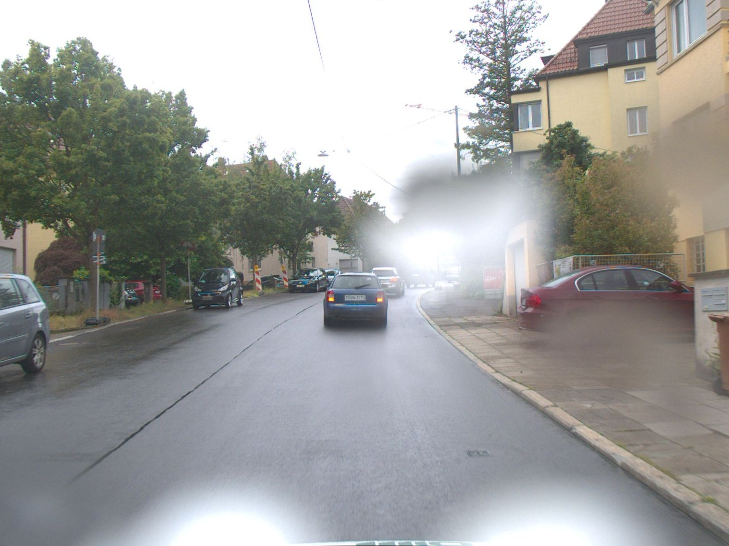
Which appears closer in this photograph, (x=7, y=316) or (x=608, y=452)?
(x=608, y=452)

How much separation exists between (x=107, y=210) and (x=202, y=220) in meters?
7.39

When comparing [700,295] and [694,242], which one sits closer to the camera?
[700,295]

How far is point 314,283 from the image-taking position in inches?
1804

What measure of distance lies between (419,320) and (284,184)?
31.8m

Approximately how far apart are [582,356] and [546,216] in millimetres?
6352

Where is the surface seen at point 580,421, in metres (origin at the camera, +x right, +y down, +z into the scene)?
(2.12, 1.39, 7.20)

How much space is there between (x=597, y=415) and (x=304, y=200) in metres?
43.6

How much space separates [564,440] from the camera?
260 inches

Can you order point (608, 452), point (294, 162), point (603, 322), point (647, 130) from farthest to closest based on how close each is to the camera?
point (294, 162) > point (647, 130) > point (603, 322) > point (608, 452)

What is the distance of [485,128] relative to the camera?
58.5 metres

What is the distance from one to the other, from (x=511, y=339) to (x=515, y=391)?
591 cm

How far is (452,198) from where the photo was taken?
1434 inches

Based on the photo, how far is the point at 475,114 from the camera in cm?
6105

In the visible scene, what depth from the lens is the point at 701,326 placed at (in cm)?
978

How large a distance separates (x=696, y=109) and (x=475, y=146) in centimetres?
4353

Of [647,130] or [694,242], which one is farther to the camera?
[647,130]

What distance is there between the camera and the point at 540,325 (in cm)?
1358

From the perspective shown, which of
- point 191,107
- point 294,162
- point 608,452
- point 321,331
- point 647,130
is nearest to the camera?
point 608,452

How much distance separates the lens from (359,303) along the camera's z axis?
18914 millimetres

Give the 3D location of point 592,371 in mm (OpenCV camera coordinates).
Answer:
(3227, 1326, 10391)

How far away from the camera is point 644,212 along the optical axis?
55.6 feet

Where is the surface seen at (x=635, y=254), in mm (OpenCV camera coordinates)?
(6017, -391, 16205)
